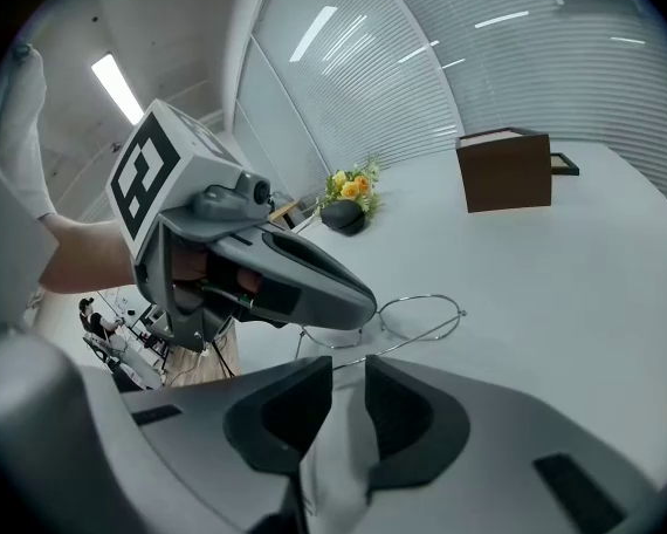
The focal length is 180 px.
lens-to-spot at (327, 300) distance:
9.7 cm
dist the spot at (356, 292) to the spot at (423, 363):
7.5 cm
the spot at (356, 292) distance from viewpoint:
11.0 cm
3D dist the spot at (387, 145) to the spot at (431, 187):
70.9 cm
the spot at (423, 363) camera distance:
11.1 cm
the spot at (431, 187) depth value:
36.8 cm
the spot at (332, 343) depth (from camera):
16.9 cm
